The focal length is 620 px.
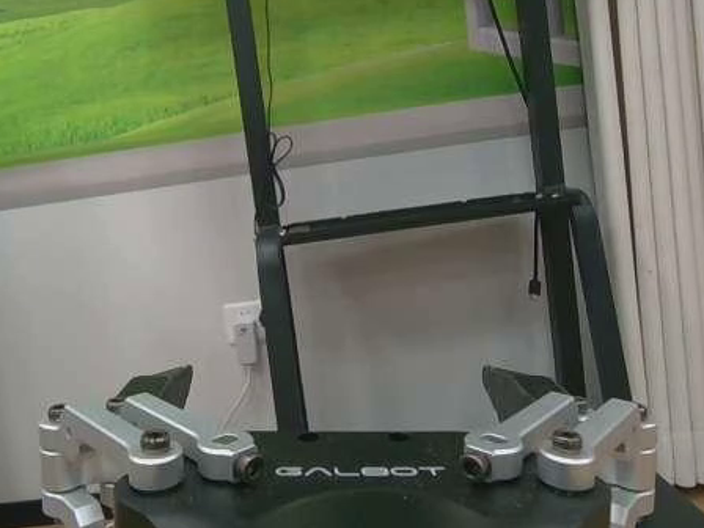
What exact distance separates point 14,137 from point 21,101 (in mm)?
75

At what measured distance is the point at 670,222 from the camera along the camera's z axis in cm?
111.9

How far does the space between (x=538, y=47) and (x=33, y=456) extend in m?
1.27

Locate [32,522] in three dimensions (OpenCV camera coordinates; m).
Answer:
(-0.692, 0.560, 1.302)

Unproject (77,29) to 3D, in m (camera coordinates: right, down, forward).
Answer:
(-0.550, -0.472, 1.175)

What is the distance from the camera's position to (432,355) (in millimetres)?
1296

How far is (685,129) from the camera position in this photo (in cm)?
110.6

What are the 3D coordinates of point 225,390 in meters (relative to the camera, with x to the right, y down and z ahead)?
(-0.267, 0.265, 1.290)

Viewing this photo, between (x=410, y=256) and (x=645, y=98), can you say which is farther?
(x=410, y=256)

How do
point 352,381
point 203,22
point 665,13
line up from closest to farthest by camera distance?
1. point 665,13
2. point 203,22
3. point 352,381

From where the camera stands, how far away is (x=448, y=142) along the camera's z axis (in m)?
1.24

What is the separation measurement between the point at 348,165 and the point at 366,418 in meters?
0.53

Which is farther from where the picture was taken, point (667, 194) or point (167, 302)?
point (167, 302)

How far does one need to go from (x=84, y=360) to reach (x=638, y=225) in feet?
3.67

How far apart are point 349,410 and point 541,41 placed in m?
0.81

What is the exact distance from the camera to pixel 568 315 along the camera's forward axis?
117.0cm

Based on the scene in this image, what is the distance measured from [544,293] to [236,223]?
64.4 centimetres

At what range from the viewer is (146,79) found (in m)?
1.20

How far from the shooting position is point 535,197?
3.512 ft

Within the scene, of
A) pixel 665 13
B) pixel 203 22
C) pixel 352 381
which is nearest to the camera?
pixel 665 13

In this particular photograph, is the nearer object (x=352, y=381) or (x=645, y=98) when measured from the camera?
(x=645, y=98)

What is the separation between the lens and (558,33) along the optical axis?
3.979 feet

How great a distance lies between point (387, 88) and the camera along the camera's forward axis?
121.7 centimetres
